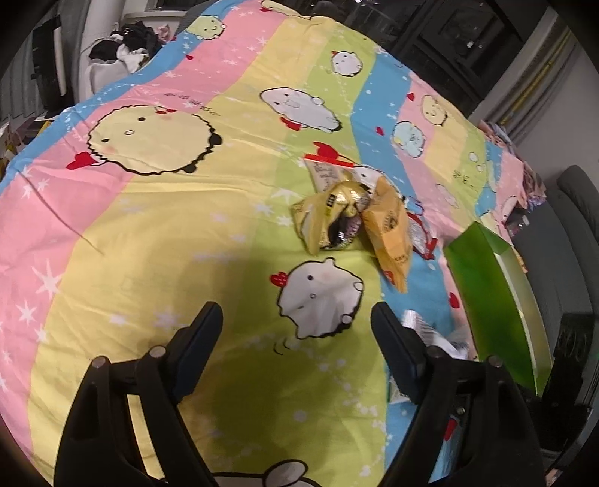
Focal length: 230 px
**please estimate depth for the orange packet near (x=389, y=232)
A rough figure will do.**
172mm

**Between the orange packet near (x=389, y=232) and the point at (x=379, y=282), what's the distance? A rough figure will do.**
52mm

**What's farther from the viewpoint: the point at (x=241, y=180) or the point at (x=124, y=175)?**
the point at (x=241, y=180)

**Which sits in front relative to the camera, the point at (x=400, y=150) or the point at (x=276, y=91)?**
the point at (x=276, y=91)

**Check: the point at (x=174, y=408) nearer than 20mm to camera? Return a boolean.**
false

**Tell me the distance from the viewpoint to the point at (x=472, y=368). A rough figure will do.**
58mm

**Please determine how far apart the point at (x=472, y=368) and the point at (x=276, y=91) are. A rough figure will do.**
467mm

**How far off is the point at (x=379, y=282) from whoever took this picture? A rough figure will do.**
200mm

